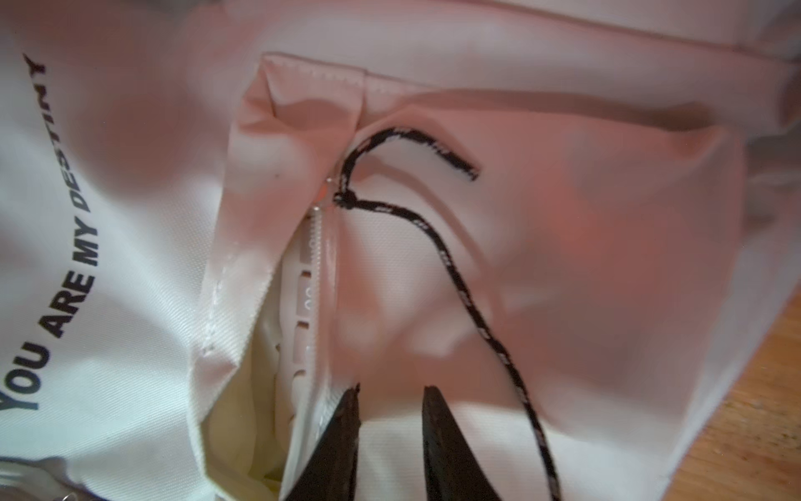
- viewer distance to the bag seen at (321,287): 4.0 inches
- in-plane offset from the gripper's centerline to the bag seen at (321,287): Left 0.9 inches, then up 1.1 inches
